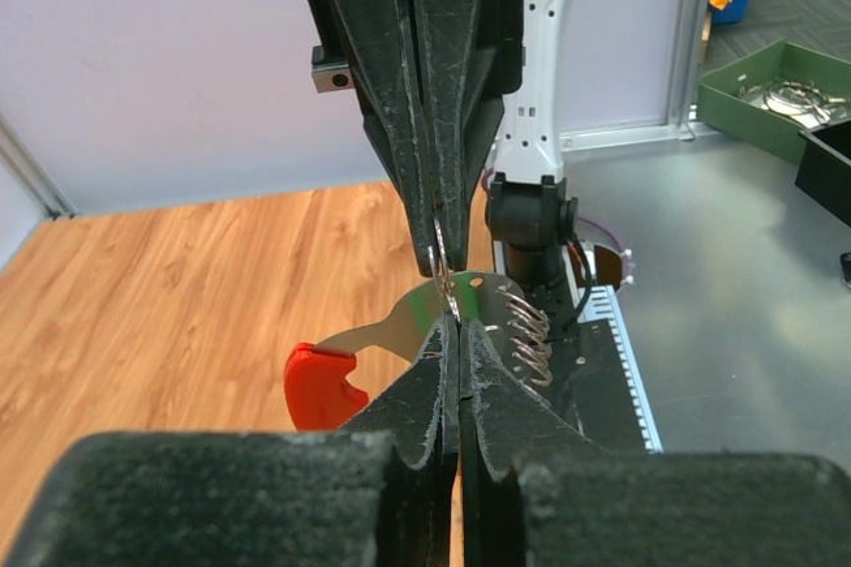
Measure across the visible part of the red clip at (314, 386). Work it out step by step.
Actual size ≈ 2.0 cm
Edge pixels: (285, 396), (346, 376)
Apparent size = √((346 − 285)² + (396 − 376)²) = 64 px
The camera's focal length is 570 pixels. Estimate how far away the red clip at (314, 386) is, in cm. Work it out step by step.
Distance from the camera = focal length × actual size ÷ apparent size = 570 × 2.0 ÷ 64 = 17.8 cm
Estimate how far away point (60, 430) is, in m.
0.591
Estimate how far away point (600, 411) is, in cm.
52.8
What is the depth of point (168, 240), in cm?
81.0
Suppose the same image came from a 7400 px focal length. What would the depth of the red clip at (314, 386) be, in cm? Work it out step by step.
Distance from the camera = focal length × actual size ÷ apparent size = 7400 × 2.0 ÷ 64 = 231.2 cm
